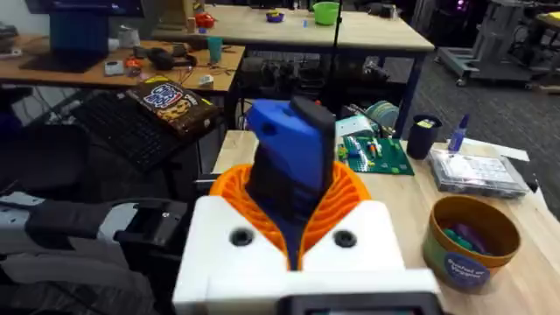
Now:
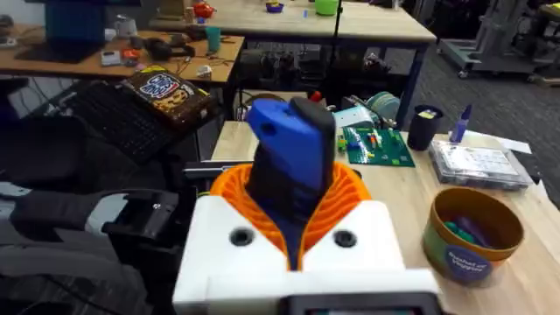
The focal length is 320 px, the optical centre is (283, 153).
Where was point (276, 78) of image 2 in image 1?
[277, 86]
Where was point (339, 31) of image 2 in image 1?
[339, 41]
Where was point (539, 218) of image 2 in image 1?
[536, 225]
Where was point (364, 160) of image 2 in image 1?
[364, 168]
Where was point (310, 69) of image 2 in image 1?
[309, 77]
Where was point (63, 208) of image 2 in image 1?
[75, 217]
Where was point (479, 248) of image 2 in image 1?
[478, 255]
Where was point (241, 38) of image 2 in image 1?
[242, 48]
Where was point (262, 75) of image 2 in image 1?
[263, 83]
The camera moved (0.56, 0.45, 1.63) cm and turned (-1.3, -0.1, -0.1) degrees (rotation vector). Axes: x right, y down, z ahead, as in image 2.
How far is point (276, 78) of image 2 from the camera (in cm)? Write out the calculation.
Match in image 1: (277, 86)
Lens distortion: small
With the camera's turn undone = (277, 86) rotated by (1.3, 0.1, 0.1) degrees = (278, 78)
Disparity in x = 278 - 276 = 2 px, too small to triangulate
Depth by eye ~ 284.0 cm
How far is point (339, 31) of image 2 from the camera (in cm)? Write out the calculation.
Match in image 1: (339, 41)
Lens distortion: small
With the camera's turn undone = (339, 41) rotated by (1.3, 0.1, 0.1) degrees = (340, 33)
Disparity in y = 33 - 31 = 2 px, too small to triangulate
Depth by eye ~ 217.4 cm
